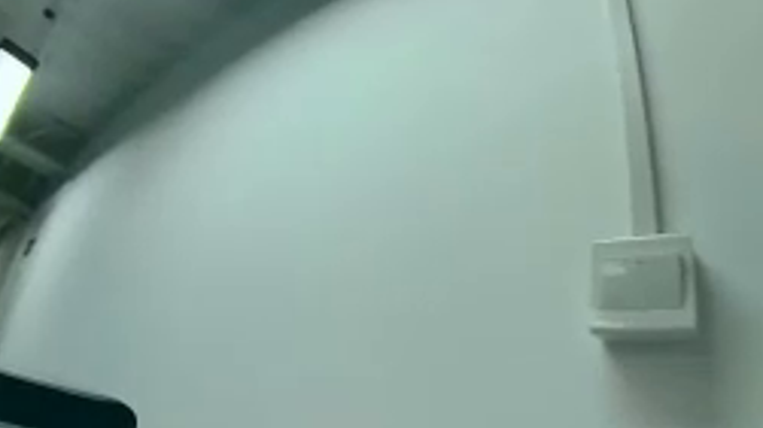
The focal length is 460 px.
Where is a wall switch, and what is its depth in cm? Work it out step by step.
Pixel: (649, 274)
Opposite edges: (594, 286), (694, 286)
Span in the image = 694 - 594 = 100 px
Real span ~ 8.0 cm
Depth = focal length * real span / span in the image = 460 * 8.0 / 100 = 36.8 cm
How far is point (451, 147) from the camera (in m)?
0.603
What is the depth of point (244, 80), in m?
1.190
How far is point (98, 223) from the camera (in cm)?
155.4
